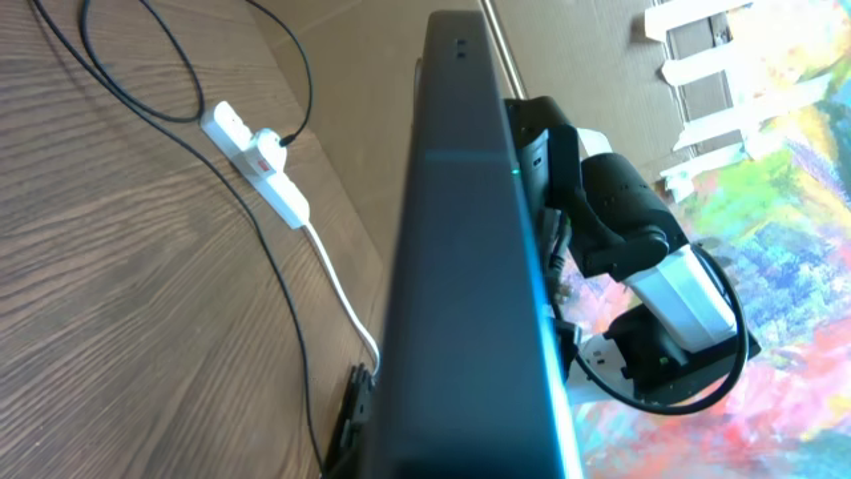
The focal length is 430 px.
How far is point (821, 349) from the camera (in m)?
1.14
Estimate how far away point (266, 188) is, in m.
0.61
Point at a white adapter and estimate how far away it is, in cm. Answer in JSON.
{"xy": [255, 152], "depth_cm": 56.7}
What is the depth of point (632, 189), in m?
0.29
